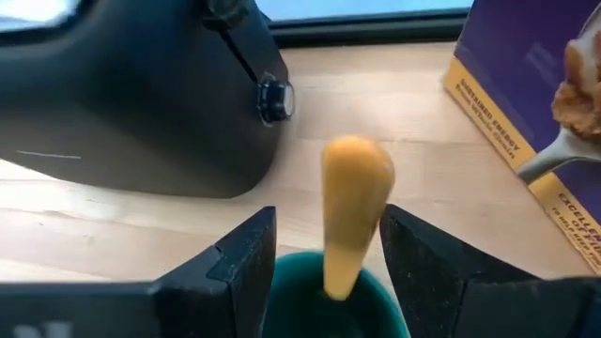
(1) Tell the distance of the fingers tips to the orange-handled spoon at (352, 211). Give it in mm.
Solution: 17 mm
